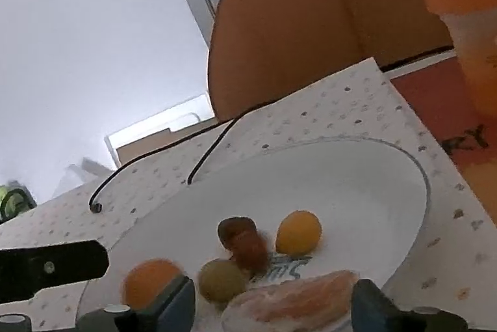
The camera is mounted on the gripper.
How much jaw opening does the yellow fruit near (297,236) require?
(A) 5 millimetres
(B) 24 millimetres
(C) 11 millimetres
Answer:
B
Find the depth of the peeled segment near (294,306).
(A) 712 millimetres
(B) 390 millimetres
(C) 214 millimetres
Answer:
C
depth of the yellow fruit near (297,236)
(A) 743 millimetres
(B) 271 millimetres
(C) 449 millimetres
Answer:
B
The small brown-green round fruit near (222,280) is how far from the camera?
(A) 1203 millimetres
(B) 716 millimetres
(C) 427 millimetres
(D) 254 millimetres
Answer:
D
